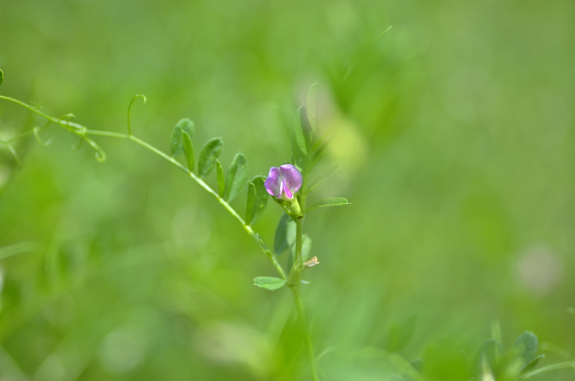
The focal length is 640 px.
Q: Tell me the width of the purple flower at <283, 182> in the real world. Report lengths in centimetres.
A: 1.2 cm.
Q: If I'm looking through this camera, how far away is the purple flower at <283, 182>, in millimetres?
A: 197 mm.
